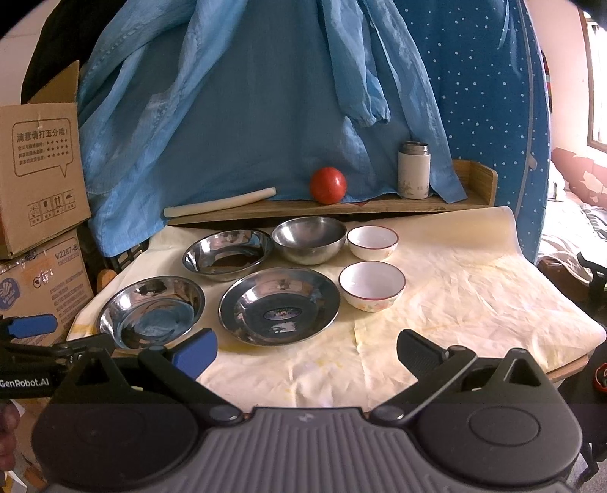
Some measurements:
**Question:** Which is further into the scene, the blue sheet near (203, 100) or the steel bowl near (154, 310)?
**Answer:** The blue sheet.

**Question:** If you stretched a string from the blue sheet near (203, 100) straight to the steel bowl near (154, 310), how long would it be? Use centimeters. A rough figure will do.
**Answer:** Approx. 37 centimetres.

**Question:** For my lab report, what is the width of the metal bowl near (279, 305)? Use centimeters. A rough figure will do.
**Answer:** Approx. 13 centimetres.

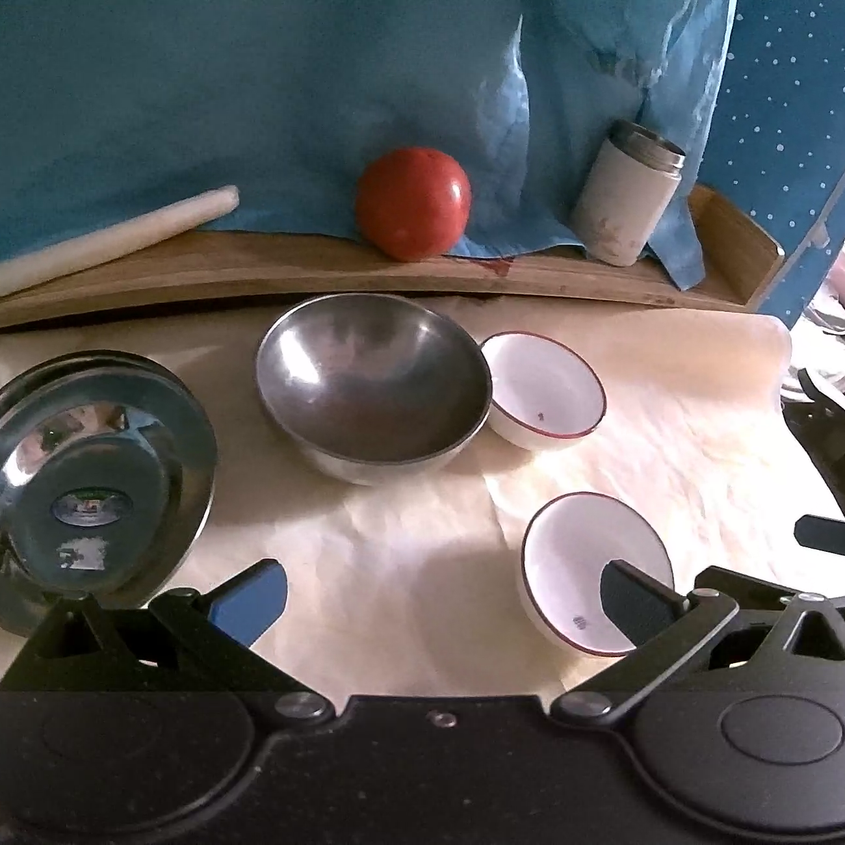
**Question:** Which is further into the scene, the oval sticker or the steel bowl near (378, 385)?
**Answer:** The steel bowl.

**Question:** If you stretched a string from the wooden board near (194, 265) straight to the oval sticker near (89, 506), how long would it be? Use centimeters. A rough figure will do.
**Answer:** Approx. 14 centimetres.

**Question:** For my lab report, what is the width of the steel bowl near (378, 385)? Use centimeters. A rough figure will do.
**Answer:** Approx. 12 centimetres.

